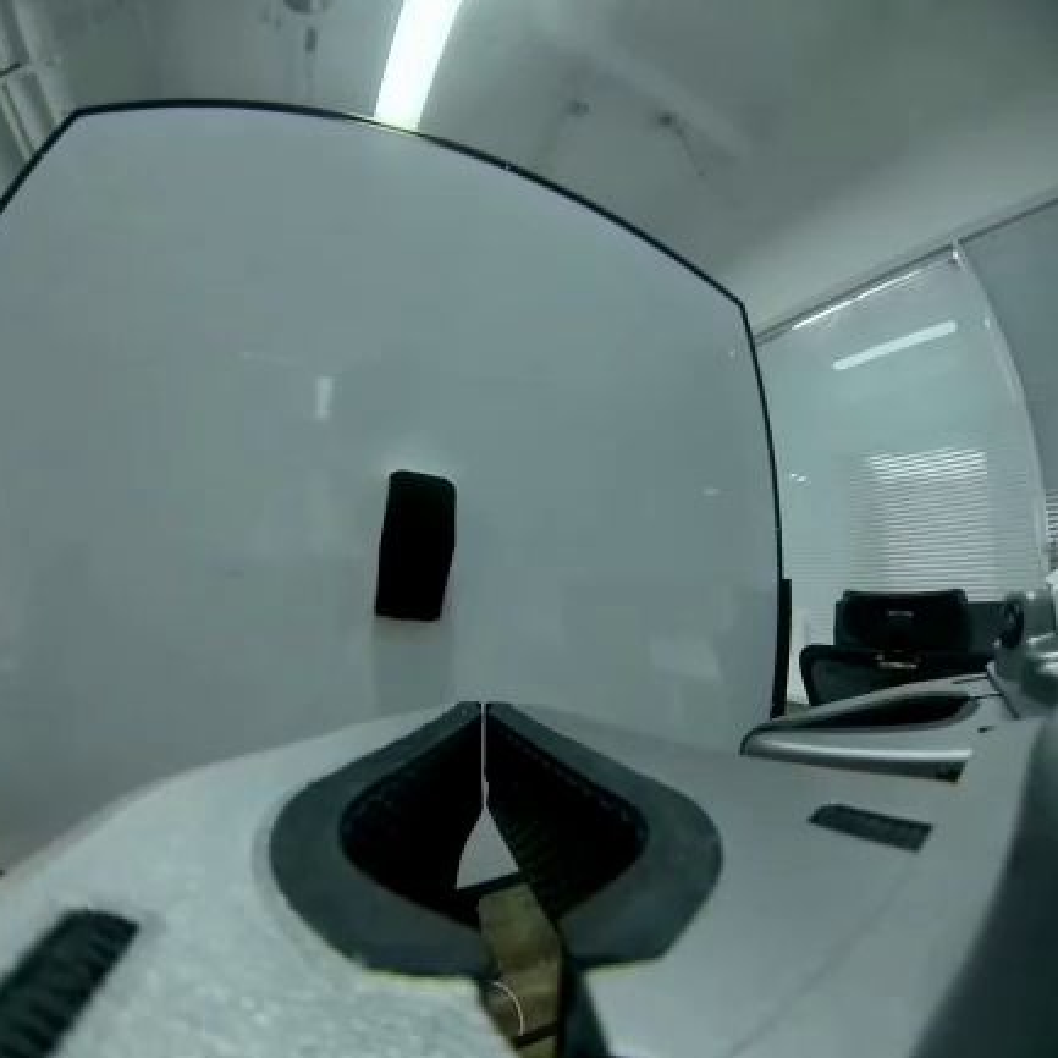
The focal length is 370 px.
Query: How wide does the eraser measure, in millimeters?
Result: 54 mm.
Query: Let me know the length of the eraser. [millimeters]
Result: 108 mm.
